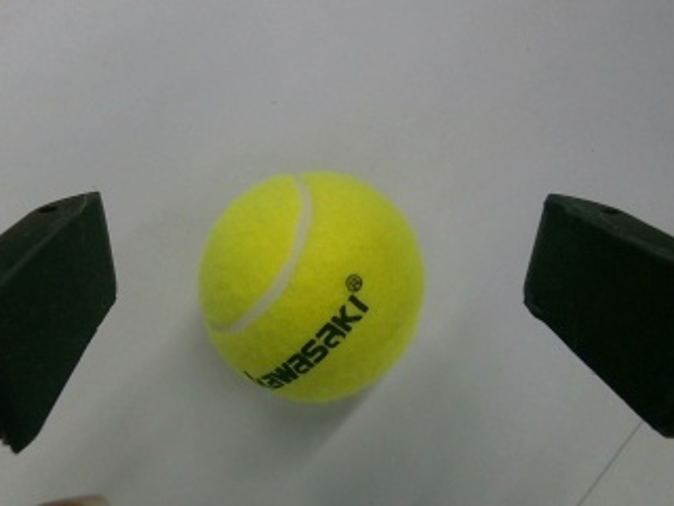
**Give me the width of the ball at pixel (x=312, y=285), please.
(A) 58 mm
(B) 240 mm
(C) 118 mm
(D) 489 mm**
(A)

